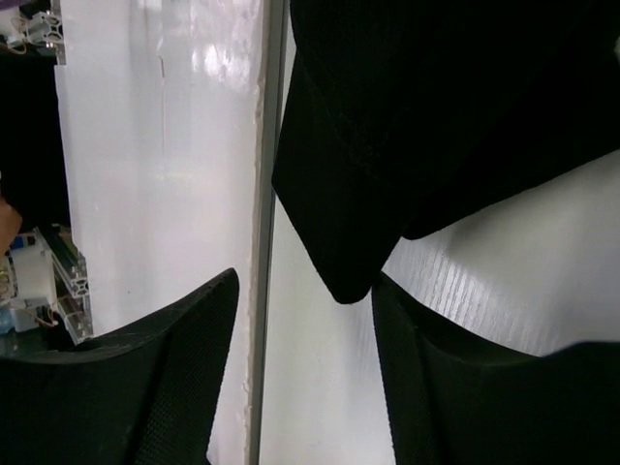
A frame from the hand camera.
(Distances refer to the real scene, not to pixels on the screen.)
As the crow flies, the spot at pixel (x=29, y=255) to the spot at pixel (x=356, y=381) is 83.7 cm.
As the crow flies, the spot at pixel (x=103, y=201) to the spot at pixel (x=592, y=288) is 55.3 cm.
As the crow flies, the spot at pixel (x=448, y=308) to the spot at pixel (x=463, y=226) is 3.7 cm.
